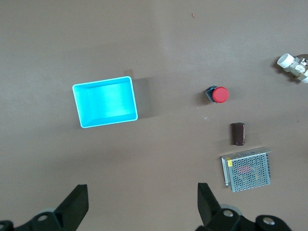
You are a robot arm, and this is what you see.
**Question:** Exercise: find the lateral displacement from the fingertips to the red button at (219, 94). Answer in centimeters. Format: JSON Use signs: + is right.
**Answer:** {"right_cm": 16.2}

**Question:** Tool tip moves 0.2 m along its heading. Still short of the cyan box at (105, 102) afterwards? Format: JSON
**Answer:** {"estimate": true}

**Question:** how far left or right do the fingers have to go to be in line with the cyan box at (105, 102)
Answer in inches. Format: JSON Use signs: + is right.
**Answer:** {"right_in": -5.1}

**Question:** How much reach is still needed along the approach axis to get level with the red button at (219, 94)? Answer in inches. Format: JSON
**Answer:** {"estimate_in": 11.3}

